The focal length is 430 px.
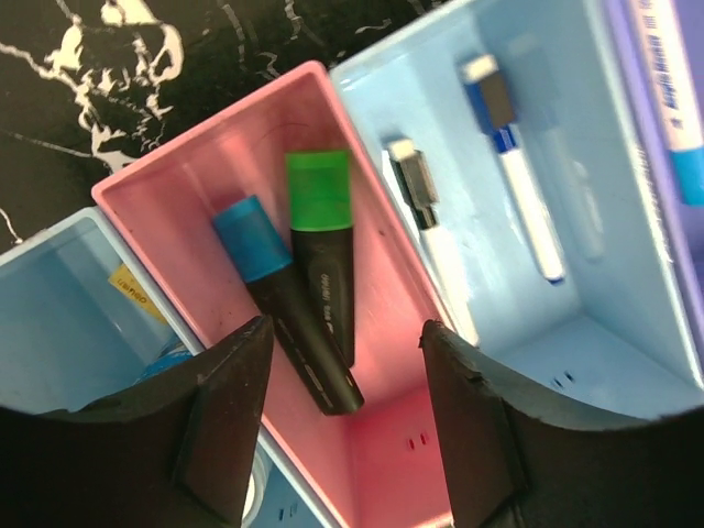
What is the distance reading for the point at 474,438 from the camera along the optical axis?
86 mm

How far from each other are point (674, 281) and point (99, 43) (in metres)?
0.237

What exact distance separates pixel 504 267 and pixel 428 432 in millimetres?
88

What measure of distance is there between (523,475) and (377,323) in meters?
0.154

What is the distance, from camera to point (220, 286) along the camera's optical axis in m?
0.164

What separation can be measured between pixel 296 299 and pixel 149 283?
0.069m

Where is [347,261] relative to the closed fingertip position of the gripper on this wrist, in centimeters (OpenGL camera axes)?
(-0.1, 2.2, -4.1)

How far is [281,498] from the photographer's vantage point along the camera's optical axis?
0.222 m

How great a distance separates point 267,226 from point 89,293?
3.47 inches

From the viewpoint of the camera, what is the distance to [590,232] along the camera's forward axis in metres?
0.191

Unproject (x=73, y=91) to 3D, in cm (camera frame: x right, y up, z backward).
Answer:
(-11.7, 7.3, -17.6)

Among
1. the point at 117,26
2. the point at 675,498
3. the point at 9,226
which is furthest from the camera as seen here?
the point at 9,226

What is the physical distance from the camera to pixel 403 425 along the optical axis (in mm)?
217

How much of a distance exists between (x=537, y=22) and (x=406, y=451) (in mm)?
188

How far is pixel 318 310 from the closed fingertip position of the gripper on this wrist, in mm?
47

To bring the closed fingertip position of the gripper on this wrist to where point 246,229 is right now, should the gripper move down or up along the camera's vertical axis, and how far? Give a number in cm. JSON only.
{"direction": "up", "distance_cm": 3.5}

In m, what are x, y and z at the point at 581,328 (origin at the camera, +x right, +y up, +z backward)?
(0.117, -0.031, -0.218)

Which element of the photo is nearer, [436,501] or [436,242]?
[436,501]

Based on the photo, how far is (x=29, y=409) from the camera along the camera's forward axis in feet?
0.464

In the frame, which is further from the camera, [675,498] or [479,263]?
[479,263]

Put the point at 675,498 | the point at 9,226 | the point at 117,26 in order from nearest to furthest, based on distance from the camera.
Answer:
the point at 675,498, the point at 117,26, the point at 9,226

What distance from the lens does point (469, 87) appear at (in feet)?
0.588

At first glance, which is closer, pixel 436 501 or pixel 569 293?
pixel 436 501

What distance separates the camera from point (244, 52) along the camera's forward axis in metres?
0.176

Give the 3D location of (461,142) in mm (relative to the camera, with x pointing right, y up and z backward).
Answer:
(48, 56, -190)

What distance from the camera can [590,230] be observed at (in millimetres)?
190

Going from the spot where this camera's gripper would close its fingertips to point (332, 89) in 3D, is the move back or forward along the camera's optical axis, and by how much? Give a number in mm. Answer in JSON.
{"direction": "back", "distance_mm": 37}
